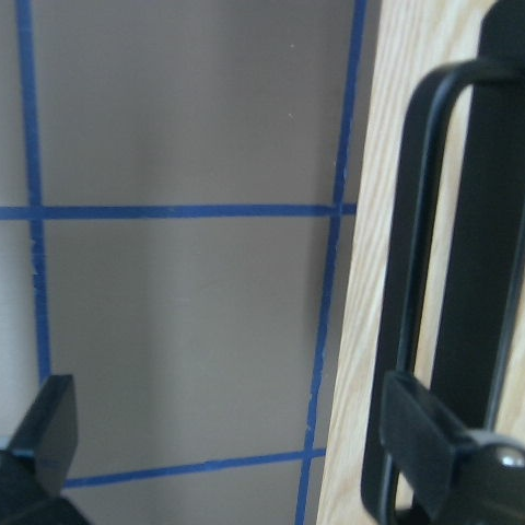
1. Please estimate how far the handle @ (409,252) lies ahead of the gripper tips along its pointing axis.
1.0 centimetres
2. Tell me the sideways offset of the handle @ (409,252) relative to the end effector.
right: 5.6 centimetres
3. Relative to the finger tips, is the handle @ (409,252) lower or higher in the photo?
higher
